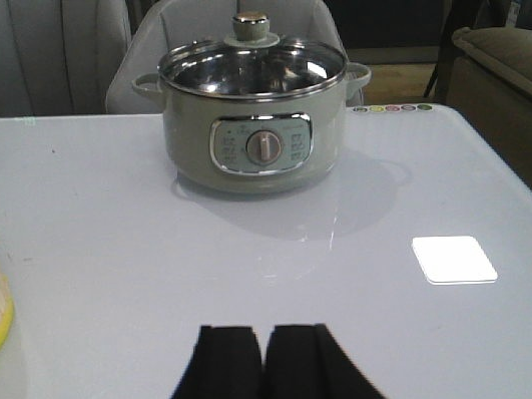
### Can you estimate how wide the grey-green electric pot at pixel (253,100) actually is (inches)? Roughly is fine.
10

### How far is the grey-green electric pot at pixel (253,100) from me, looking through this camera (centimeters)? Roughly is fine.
54

